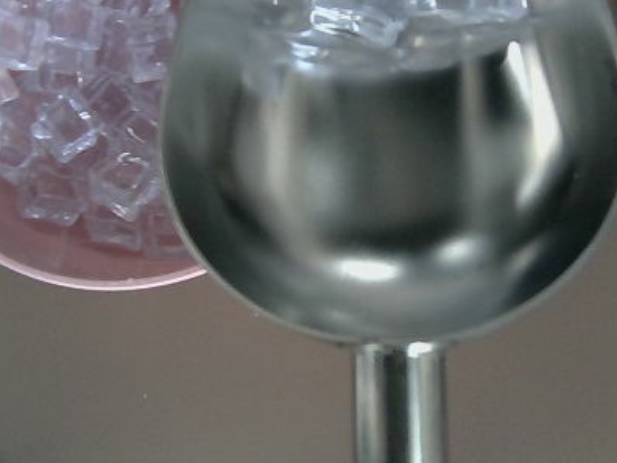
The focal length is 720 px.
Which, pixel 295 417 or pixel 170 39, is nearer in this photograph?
pixel 170 39

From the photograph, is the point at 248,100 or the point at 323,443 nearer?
the point at 248,100

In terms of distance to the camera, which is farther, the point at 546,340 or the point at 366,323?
the point at 546,340

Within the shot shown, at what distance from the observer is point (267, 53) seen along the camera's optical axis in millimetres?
151

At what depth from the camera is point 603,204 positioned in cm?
14.1

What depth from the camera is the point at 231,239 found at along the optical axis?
14.5cm

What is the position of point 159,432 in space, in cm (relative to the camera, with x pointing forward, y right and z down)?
(34.7, -7.1, 9.6)

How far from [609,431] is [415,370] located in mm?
237

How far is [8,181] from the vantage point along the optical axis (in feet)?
1.014

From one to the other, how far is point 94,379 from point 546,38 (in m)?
0.282

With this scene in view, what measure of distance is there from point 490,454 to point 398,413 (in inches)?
8.96

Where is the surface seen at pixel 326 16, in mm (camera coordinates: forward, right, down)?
(148, 4, -44)

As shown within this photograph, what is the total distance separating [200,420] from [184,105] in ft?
0.752

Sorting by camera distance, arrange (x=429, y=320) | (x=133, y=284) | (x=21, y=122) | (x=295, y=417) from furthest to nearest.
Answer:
(x=295, y=417) → (x=21, y=122) → (x=133, y=284) → (x=429, y=320)

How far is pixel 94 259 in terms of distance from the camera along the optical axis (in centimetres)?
29.8

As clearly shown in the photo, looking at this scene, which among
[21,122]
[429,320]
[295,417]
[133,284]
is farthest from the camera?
[295,417]

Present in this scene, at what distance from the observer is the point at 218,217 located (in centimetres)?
14.5

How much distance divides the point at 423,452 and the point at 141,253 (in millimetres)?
211

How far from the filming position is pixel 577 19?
5.96 inches

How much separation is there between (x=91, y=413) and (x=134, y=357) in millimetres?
35

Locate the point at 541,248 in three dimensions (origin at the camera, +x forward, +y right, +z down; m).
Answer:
(0.140, 0.046, 0.003)

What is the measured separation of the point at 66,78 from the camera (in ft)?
1.038

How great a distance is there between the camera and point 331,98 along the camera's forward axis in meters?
0.148
